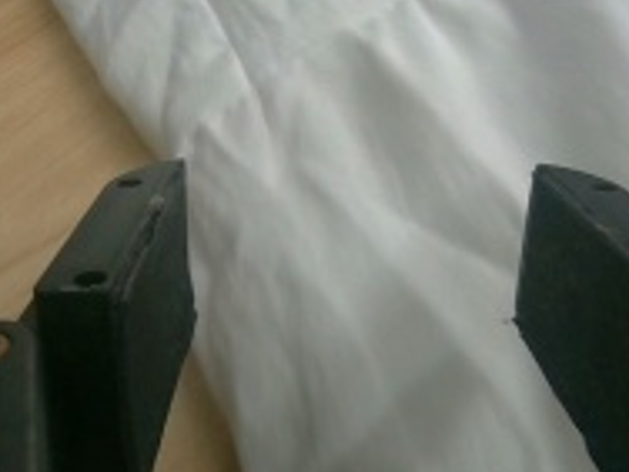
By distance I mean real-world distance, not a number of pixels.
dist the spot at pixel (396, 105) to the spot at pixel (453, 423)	7.1 centimetres
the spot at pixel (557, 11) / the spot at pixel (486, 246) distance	7.5 centimetres
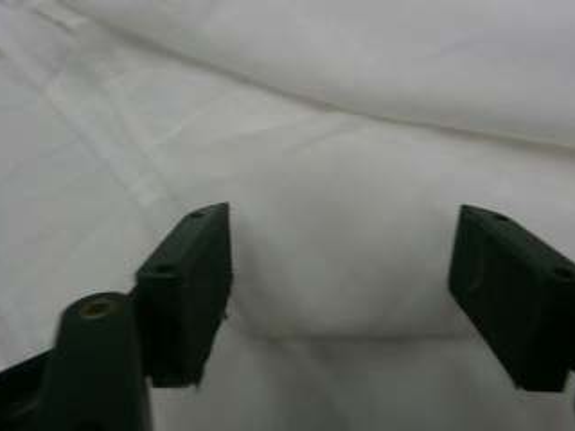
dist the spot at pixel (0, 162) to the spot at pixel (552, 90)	23.0 centimetres
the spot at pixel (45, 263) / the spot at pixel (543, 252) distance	14.2 centimetres
